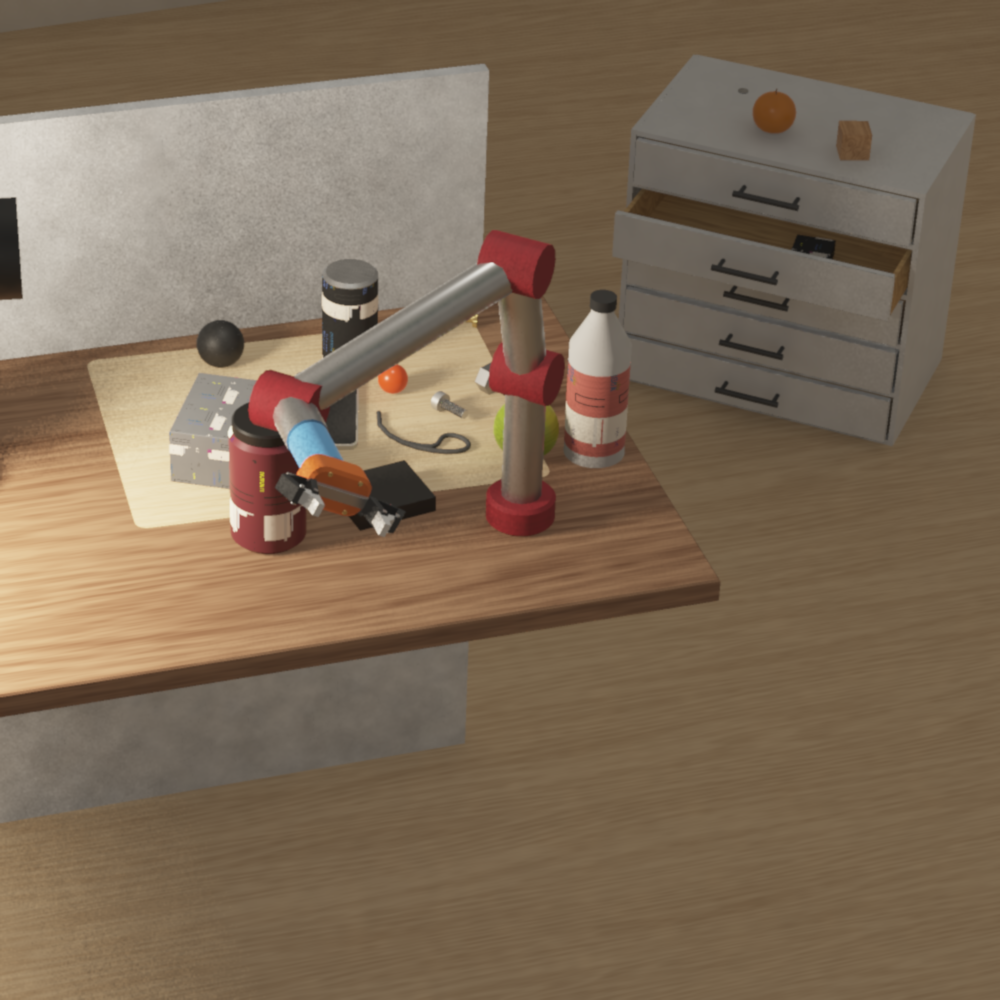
[request] Give me the depth of the ball at pixel <393, 379>. Report lengths in m. Round it.
[reply] 3.5 m
[request] Give me the depth of the bottle at pixel <598, 386>. Report lengths in m. Round it.
[reply] 3.3 m
[request] Give me the depth of the box at pixel <206, 430>. Report lengths in m. Round it.
[reply] 3.3 m
[request] Give me the depth of the bolt at pixel <445, 403>. Report lengths in m. Round it.
[reply] 3.4 m
[request] Give me the depth of the surface at <565, 320>. Report lengths in m. Round it.
[reply] 5.5 m
